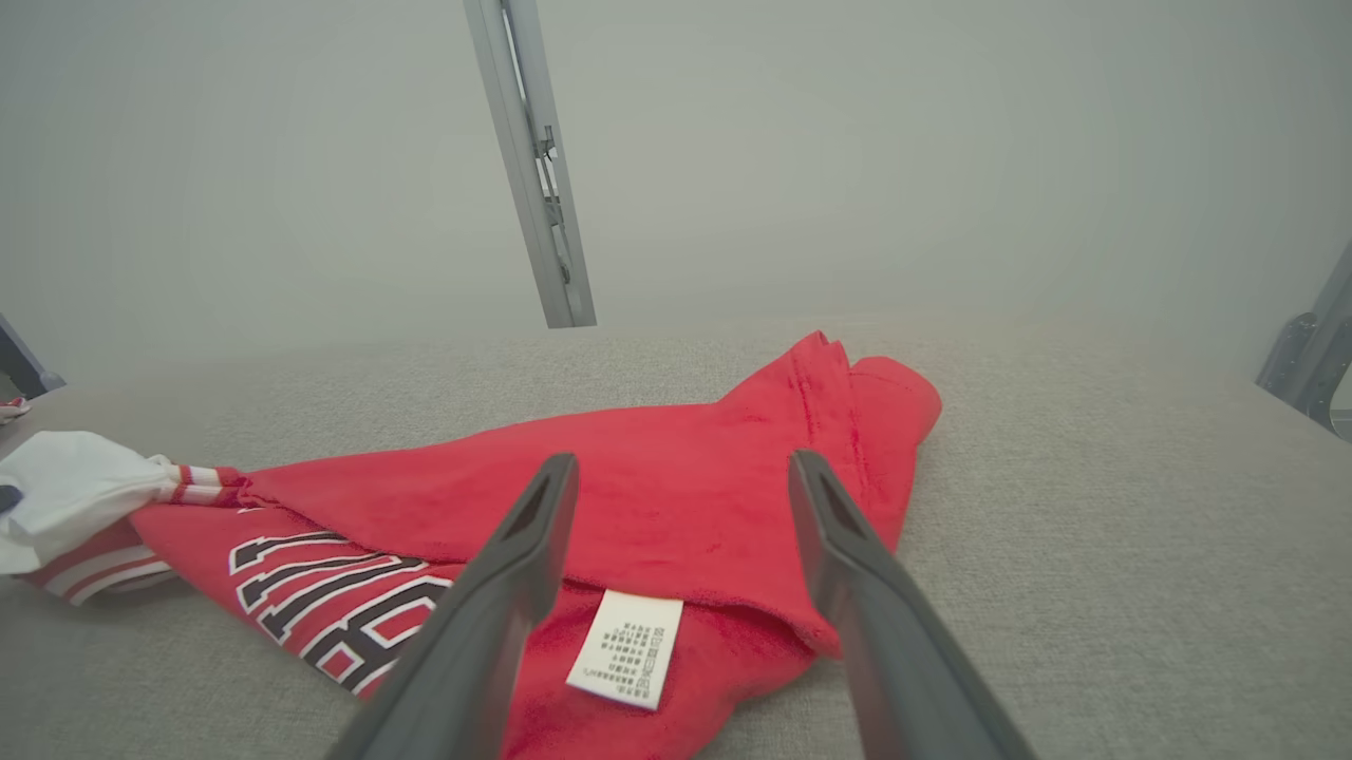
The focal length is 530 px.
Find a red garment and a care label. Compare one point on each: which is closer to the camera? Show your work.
Red garment: pixel (682, 524), depth ≈ 18.4 cm
Care label: pixel (621, 663), depth ≈ 14.4 cm
Comparison: 14.4 < 18.4
Closer: care label
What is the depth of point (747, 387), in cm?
26.3
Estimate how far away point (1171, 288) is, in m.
0.64
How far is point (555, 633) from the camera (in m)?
0.16
